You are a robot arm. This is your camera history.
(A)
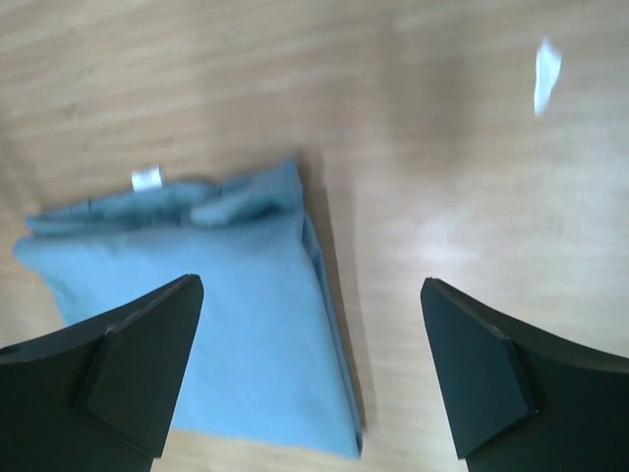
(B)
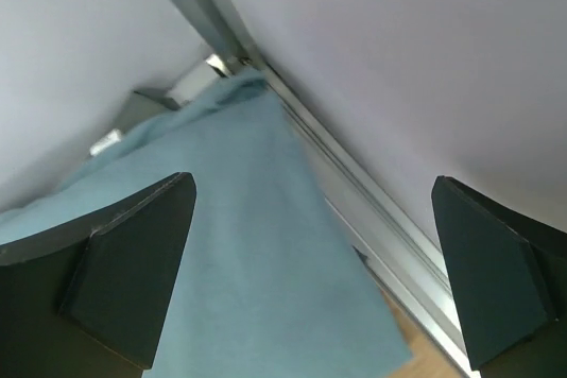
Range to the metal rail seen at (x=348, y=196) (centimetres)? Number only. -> 30.0
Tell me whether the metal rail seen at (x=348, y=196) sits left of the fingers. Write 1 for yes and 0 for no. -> 0
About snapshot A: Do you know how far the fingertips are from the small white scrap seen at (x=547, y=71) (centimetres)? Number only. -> 14.5
